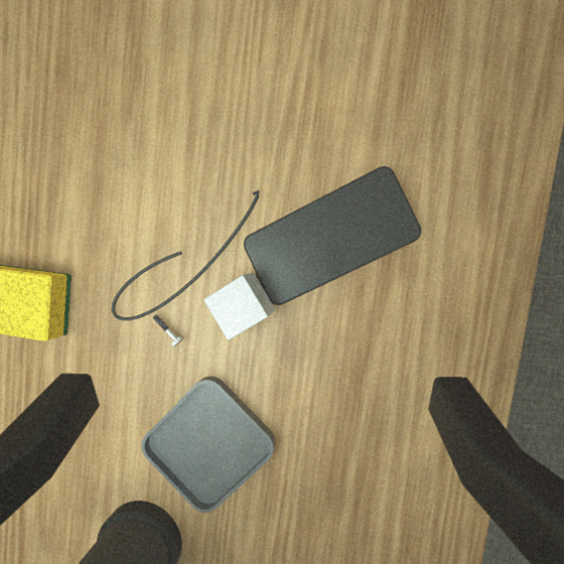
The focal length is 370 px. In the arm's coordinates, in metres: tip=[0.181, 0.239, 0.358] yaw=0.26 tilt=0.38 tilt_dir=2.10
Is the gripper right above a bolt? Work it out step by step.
Bolt: pixel (168, 331)
Where the gripper would land: (312, 297)
Gap right in the image ~ -0.146 m
Gap up in the image ~ -0.036 m
Image right, in the arm's axes = (cos(yaw), sin(yaw)) = (cos(0.26), sin(0.26)) = (0.966, 0.257)
Image up, in the arm's axes = (-sin(yaw), cos(yaw)) = (-0.257, 0.966)
Move = gap right * image right + gap up * image up = -0.146 * (0.966, 0.257) + (-0.036) * (-0.257, 0.966) = (-0.132, -0.072) m
New position = tip + move = (0.181, 0.239) + (-0.132, -0.072) = (0.049, 0.167) m
Distance to move = sqrt((-0.132)**2 + (-0.072)**2) = 0.150 m
Lined up (within 0.02 m)? 0.150 >= 0.02, so no
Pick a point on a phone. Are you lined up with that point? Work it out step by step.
Phone: pixel (332, 236)
Where the gripper would land: (312, 297)
Gap right in the image ~ 0.019 m
Gap up in the image ~ 0.059 m
Image right, in the arm's axes = (cos(yaw), sin(yaw)) = (cos(0.26), sin(0.26)) = (0.966, 0.257)
Image up, in the arm's axes = (-sin(yaw), cos(yaw)) = (-0.257, 0.966)
Move = gap right * image right + gap up * image up = 0.019 * (0.966, 0.257) + 0.059 * (-0.257, 0.966) = (0.003, 0.062) m
New position = tip + move = (0.181, 0.239) + (0.003, 0.062) = (0.184, 0.301) m
Distance to move = sqrt(0.003**2 + 0.062**2) = 0.062 m
Lined up (within 0.02 m)? 0.062 >= 0.02, so no
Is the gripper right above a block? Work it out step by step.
Block: pixel (240, 305)
Where the gripper would land: (312, 297)
Gap right in the image ~ -0.062 m
Gap up in the image ~ -0.003 m
Image right, in the arm's axes = (cos(yaw), sin(yaw)) = (cos(0.26), sin(0.26)) = (0.966, 0.257)
Image up, in the arm's axes = (-sin(yaw), cos(yaw)) = (-0.257, 0.966)
Move = gap right * image right + gap up * image up = -0.062 * (0.966, 0.257) + (-0.003) * (-0.257, 0.966) = (-0.059, -0.019) m
New position = tip + move = (0.181, 0.239) + (-0.059, -0.019) = (0.122, 0.220) m
Distance to move = sqrt((-0.059)**2 + (-0.019)**2) = 0.062 m
Lined up (within 0.02 m)? 0.062 >= 0.02, so no
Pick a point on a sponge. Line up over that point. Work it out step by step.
Sponge: pixel (34, 303)
Where the gripper would land: (312, 297)
Gap right in the image ~ -0.278 m
Gap up in the image ~ -0.006 m
Image right, in the arm's axes = (cos(yaw), sin(yaw)) = (cos(0.26), sin(0.26)) = (0.966, 0.257)
Image up, in the arm's axes = (-sin(yaw), cos(yaw)) = (-0.257, 0.966)
Move = gap right * image right + gap up * image up = -0.278 * (0.966, 0.257) + (-0.006) * (-0.257, 0.966) = (-0.267, -0.077) m
New position = tip + move = (0.181, 0.239) + (-0.267, -0.077) = (-0.086, 0.162) m
Distance to move = sqrt((-0.267)**2 + (-0.077)**2) = 0.278 m
Lined up before the move (within 0.02 m)? 0.278 >= 0.02, so no
